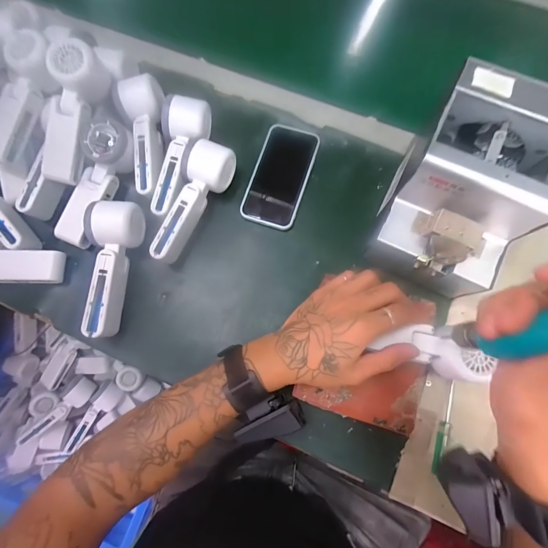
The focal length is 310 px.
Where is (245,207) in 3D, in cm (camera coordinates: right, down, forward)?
(-3.8, -8.8, 40.5)

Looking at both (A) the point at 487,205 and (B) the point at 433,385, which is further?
(B) the point at 433,385

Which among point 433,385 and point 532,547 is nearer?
point 532,547

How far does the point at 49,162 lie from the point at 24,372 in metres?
0.533

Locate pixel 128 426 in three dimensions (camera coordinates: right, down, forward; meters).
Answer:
(-0.138, 0.145, 0.291)

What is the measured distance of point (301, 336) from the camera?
0.972 feet

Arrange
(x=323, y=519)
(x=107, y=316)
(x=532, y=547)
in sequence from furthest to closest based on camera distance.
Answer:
(x=323, y=519) > (x=107, y=316) > (x=532, y=547)

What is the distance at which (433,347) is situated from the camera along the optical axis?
31.4 centimetres

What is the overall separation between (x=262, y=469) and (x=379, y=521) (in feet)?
0.605

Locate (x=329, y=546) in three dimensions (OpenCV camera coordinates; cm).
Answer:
(7.0, 34.6, 38.9)

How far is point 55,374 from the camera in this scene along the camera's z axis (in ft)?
2.089

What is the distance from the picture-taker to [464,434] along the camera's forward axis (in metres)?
0.327

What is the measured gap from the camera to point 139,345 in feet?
1.244

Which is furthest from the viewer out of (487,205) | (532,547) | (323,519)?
(323,519)

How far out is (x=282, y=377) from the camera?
29.3 centimetres

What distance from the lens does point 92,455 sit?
28.5cm

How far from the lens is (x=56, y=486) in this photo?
26.1 cm

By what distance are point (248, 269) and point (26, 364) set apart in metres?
0.605

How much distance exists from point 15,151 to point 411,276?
1.622 ft

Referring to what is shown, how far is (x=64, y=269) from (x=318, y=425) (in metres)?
0.363

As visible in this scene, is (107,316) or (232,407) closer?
(232,407)

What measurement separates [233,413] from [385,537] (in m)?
0.344

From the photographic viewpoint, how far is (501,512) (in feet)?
0.703
